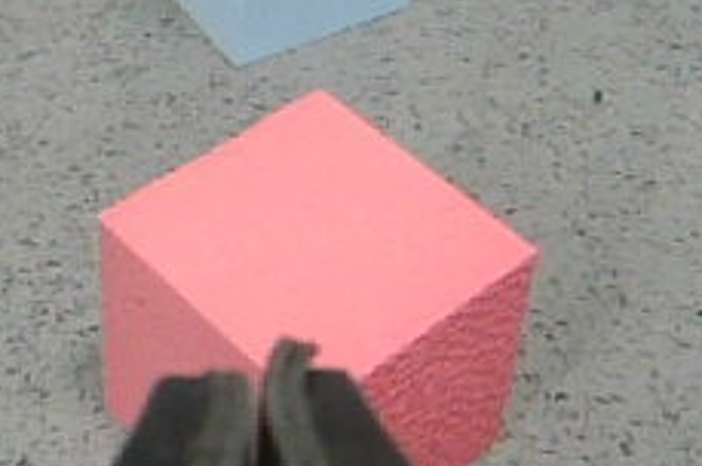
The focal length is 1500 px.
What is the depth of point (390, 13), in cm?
43.7
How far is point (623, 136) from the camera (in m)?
0.400
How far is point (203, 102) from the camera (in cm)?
40.4
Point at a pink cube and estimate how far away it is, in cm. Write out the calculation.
Location: (305, 228)
Edge pixels: (102, 235), (523, 315)
Span in the image = √((523 − 102)² + (315 − 235)²) = 429 px
Real span ≈ 8.4 cm
Depth = focal length × real span ÷ span in the image = 1500 × 8.4 ÷ 429 = 29.4 cm
